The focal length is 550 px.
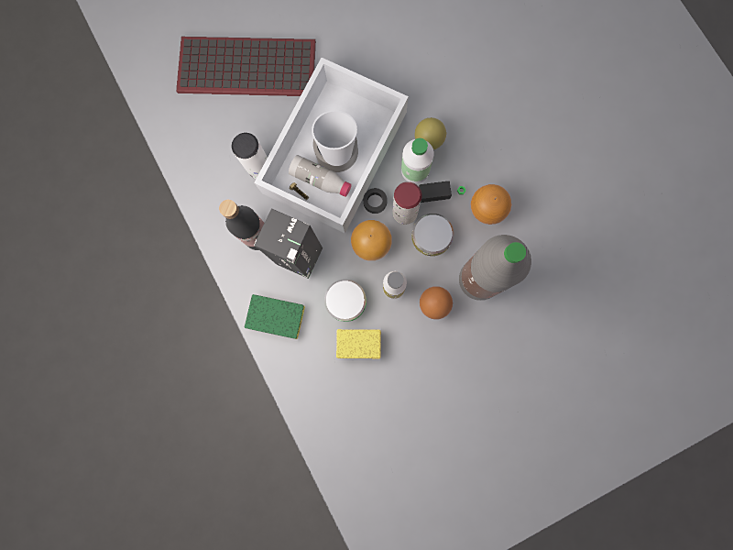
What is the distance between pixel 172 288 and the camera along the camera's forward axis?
70.31 inches

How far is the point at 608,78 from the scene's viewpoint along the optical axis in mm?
1199

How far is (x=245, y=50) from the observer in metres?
1.21

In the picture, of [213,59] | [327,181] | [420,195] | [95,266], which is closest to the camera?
[420,195]

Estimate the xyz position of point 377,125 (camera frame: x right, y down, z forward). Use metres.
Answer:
(0.023, -0.326, 1.195)

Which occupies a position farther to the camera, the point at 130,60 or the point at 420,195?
the point at 130,60

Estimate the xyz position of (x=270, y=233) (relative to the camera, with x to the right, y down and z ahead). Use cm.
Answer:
(-16.6, -7.2, 95.4)

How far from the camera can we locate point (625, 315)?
3.692 ft

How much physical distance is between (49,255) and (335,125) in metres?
1.24

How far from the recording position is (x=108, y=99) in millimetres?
1886

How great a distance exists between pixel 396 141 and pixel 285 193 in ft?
0.90

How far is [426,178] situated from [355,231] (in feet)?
0.68

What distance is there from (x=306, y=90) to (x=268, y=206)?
0.25 metres

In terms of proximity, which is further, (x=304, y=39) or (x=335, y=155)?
(x=304, y=39)

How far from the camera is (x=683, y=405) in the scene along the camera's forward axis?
3.599 feet

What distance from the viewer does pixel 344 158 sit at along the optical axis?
3.587 ft

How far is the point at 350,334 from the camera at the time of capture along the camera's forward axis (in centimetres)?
110.3

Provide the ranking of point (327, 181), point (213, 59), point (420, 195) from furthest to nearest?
point (213, 59), point (327, 181), point (420, 195)

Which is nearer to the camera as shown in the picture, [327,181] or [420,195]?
[420,195]

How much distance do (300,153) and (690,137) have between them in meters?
0.84

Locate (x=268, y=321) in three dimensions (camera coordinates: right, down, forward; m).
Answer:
(-0.199, 0.094, 1.120)

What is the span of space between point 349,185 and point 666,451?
82.5cm

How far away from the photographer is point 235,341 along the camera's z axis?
175.6 centimetres
